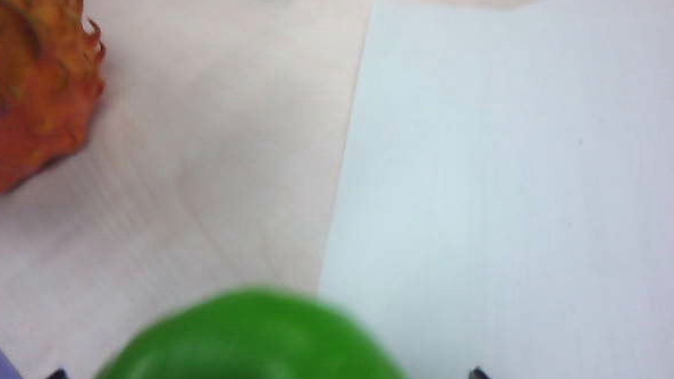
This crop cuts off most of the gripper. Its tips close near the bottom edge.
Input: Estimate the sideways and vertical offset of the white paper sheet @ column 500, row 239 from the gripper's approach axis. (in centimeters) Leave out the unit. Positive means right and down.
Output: 7.4, 3.7
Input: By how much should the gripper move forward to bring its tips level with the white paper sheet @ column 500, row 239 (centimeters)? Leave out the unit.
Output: 8.8
